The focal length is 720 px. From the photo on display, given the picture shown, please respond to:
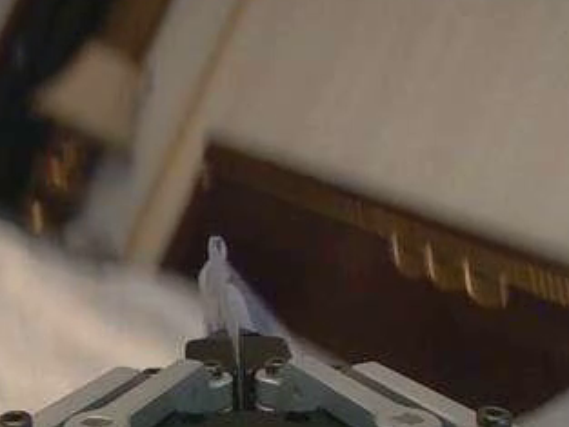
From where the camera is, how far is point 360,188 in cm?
226.6

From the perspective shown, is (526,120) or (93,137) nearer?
(526,120)

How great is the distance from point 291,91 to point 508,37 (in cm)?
72.2

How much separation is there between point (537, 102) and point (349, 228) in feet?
2.08

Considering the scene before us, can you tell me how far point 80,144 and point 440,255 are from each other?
4.626 ft

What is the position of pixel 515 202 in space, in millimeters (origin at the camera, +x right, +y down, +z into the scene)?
(628, -33, 2069)

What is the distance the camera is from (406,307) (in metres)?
2.08

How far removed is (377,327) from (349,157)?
567mm

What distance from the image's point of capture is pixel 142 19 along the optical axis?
3.02 m

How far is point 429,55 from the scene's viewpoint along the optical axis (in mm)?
2318

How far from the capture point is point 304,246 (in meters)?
2.28

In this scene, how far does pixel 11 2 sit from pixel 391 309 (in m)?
2.69

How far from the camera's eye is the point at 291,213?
2.34 m

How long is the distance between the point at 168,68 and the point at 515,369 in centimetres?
173.7

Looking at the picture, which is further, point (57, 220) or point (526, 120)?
point (57, 220)

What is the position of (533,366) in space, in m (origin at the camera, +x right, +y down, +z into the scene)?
(0.610, 0.377, 1.884)

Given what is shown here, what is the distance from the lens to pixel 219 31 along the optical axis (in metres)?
2.79

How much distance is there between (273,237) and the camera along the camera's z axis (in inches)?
92.34

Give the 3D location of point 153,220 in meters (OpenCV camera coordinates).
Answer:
(-0.499, 0.027, 2.685)

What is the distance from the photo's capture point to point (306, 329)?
7.256ft
